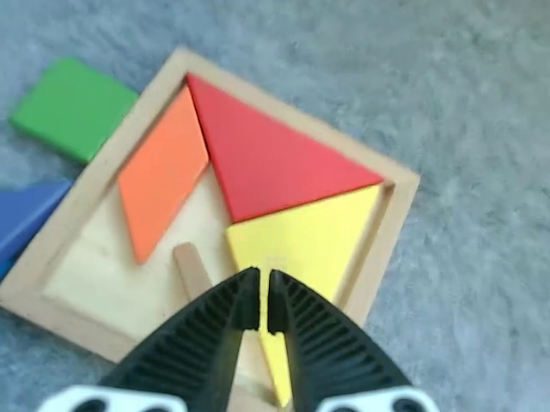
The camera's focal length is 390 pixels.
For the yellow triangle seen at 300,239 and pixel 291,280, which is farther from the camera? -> Ranking the yellow triangle seen at 300,239 and pixel 291,280 by depth, the farther comes out as the yellow triangle seen at 300,239.
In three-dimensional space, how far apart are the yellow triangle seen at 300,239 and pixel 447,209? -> distance from the yellow triangle seen at 300,239 to pixel 447,209 is roughly 76 mm
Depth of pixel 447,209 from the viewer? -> Relative to the camera, pixel 447,209 sits at a depth of 182 mm.
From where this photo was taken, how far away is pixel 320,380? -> The distance from the camera to pixel 320,380 is 80 mm.
